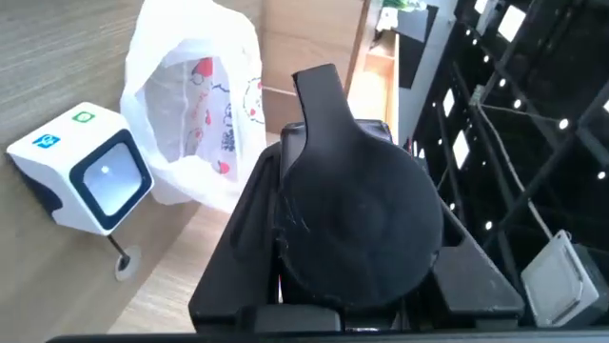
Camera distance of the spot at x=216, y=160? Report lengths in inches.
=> The camera sees the spot at x=216, y=160 at a depth of 22.4 inches.
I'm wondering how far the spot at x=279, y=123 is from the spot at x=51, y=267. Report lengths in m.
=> Measured in 3D, the distance from the spot at x=51, y=267 to the spot at x=279, y=123 is 0.675 metres.
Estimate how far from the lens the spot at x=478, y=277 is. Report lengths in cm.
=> The spot at x=478, y=277 sits 7.1 centimetres from the camera.
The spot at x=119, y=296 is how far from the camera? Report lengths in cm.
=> The distance from the camera to the spot at x=119, y=296 is 49.9 centimetres.
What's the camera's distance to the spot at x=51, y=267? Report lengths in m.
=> The camera sees the spot at x=51, y=267 at a depth of 0.365 metres.
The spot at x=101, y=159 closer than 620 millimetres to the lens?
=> yes
